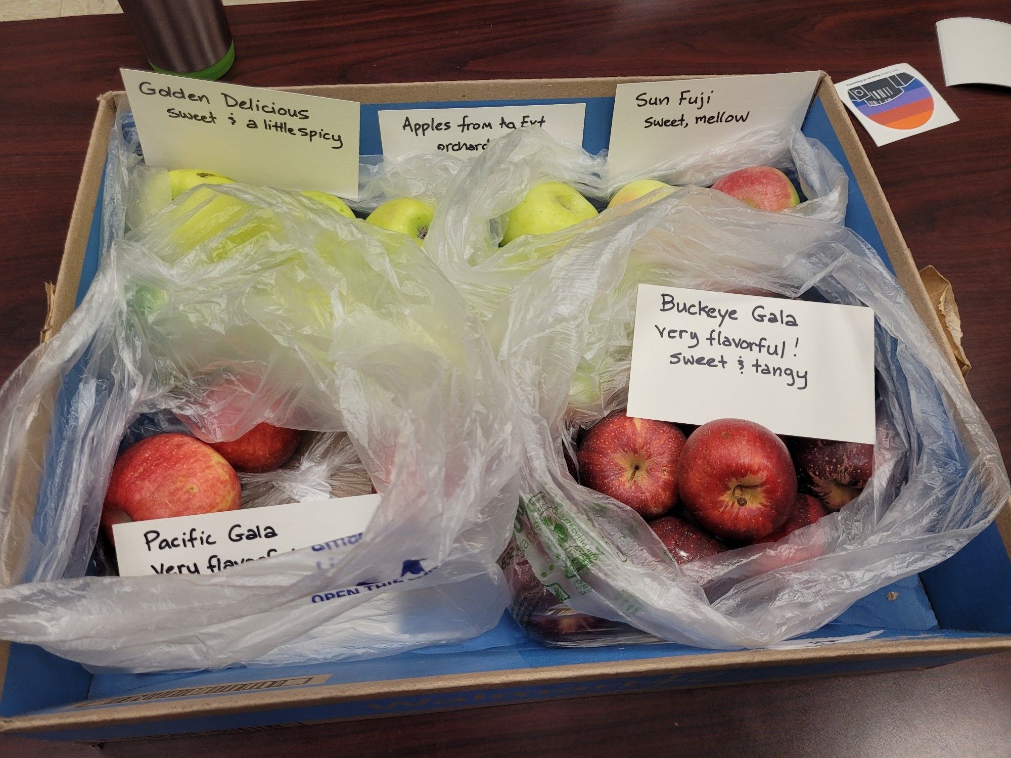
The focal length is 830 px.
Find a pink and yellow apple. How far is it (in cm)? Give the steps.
Position in the image: (760, 188)
Edges: (718, 181), (798, 196)
Apparent size = sqrt((798 - 718)^2 + (196 - 181)^2) = 81 px
Physical size ≈ 6.6 cm
Distance = focal length * physical size / apparent size = 830 * 6.6 / 81 = 67.6 cm
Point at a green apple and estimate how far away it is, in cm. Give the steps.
Position in the image: (547, 211)
Edges: (505, 224), (585, 198)
Apparent size = sqrt((585 - 505)^2 + (224 - 198)^2) = 84 px
Physical size ≈ 6.7 cm
Distance = focal length * physical size / apparent size = 830 * 6.7 / 84 = 66.2 cm
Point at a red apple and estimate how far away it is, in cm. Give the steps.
Position in the image: (169, 481)
Edges: (106, 490), (234, 472)
Apparent size = sqrt((234 - 106)^2 + (490 - 472)^2) = 129 px
Physical size ≈ 8.3 cm
Distance = focal length * physical size / apparent size = 830 * 8.3 / 129 = 53.4 cm
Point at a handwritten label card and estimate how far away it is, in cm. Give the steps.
Position in the image: (237, 535)
Edges: (116, 555), (373, 513)
Apparent size = sqrt((373 - 116)^2 + (555 - 513)^2) = 260 px
Physical size ≈ 15.8 cm
Distance = focal length * physical size / apparent size = 830 * 15.8 / 260 = 50.4 cm
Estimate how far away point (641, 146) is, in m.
0.709
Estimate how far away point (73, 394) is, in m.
0.547
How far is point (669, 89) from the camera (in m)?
0.668
